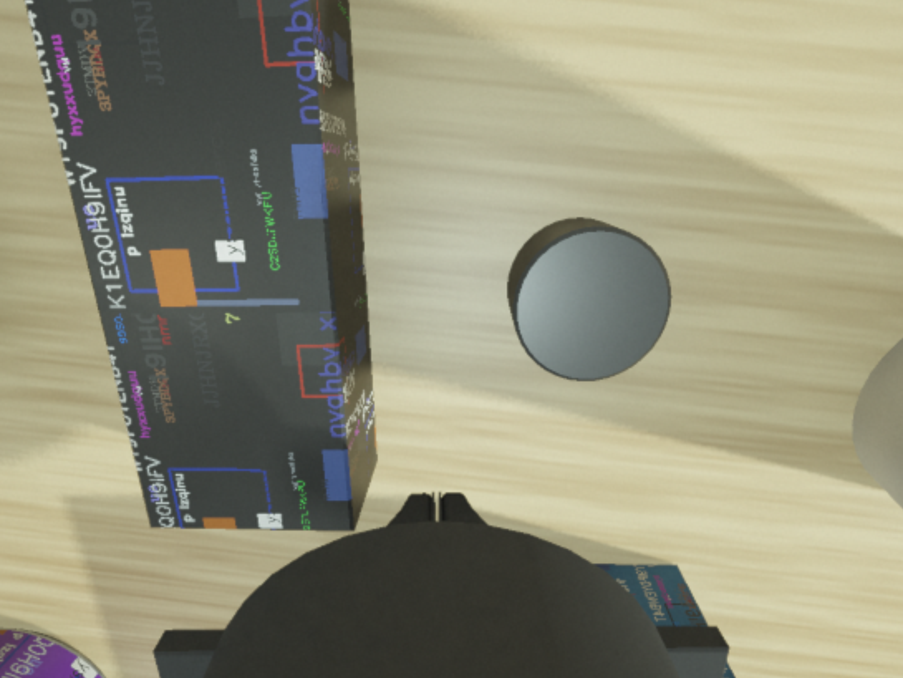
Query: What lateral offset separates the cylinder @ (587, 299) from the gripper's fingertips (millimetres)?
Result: right 30
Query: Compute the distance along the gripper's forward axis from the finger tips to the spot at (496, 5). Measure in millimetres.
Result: 23
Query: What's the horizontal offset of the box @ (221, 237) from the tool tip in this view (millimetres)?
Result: left 41
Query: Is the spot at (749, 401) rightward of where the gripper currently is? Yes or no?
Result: yes
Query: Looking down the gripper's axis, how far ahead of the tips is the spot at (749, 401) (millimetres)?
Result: 17
